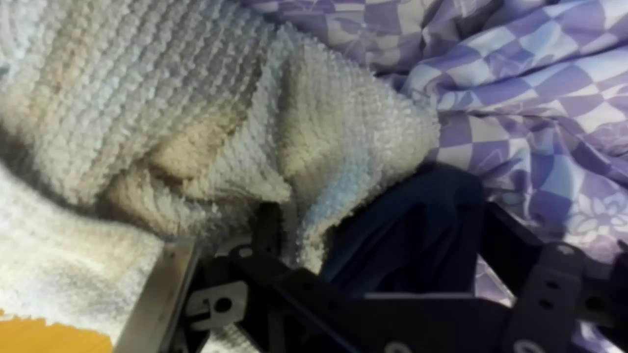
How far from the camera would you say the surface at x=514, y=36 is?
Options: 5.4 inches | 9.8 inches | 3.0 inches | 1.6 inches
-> 5.4 inches
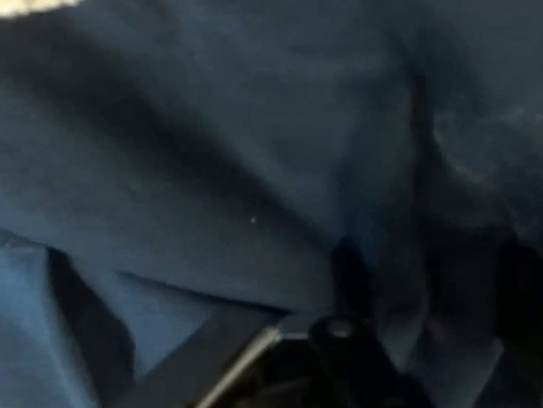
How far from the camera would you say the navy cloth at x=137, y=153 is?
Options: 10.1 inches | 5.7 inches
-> 5.7 inches
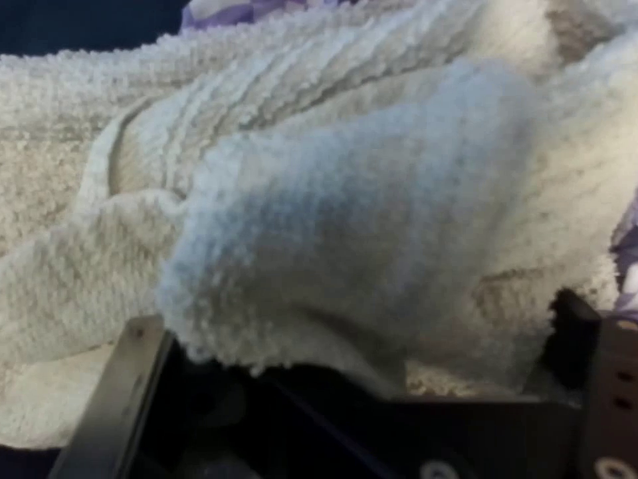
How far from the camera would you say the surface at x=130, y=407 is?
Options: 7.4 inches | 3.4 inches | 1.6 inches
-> 3.4 inches
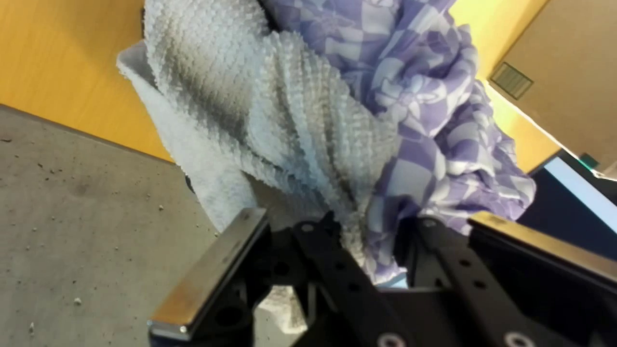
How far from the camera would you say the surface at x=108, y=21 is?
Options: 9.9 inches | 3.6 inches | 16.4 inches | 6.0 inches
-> 16.4 inches
